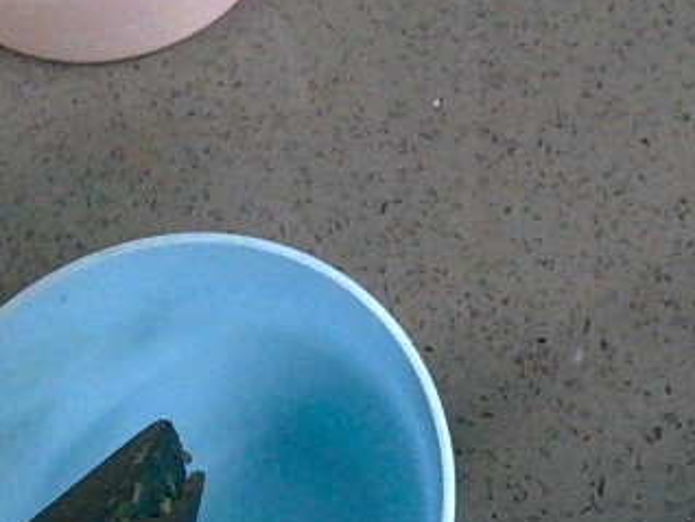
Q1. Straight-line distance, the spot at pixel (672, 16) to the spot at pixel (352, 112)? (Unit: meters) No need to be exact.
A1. roughly 0.10 meters

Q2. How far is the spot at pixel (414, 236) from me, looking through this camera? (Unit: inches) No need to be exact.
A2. 9 inches or so.

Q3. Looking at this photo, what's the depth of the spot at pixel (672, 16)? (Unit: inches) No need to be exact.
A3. Roughly 9 inches from the viewpoint.

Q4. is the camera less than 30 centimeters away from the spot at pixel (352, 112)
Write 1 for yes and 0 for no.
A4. 1

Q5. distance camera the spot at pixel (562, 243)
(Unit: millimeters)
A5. 215 millimeters or so.

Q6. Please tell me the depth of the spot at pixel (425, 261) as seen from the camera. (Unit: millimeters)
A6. Roughly 218 millimeters from the viewpoint.

